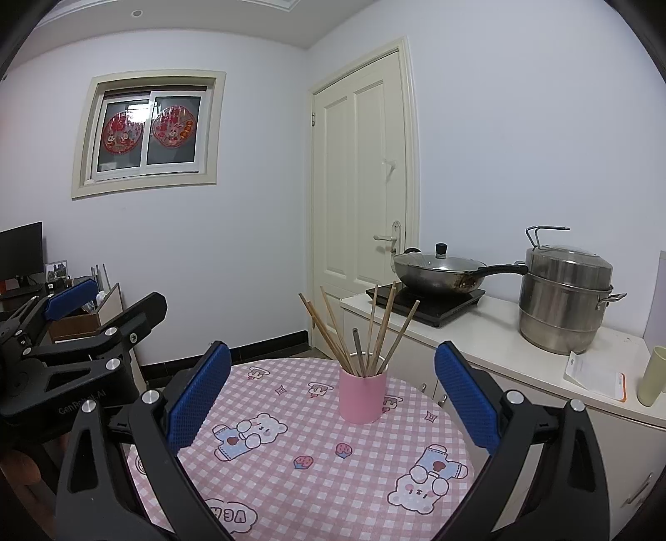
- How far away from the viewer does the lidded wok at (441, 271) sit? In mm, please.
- ~633 millimetres.
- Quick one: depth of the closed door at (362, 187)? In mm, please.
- ~1301 millimetres.
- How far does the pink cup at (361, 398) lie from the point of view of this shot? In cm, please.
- ~36.3 centimetres.
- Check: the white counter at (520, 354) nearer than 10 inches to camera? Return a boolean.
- False
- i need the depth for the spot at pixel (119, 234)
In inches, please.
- ~43.7 inches.
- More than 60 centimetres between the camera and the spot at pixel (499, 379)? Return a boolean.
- False
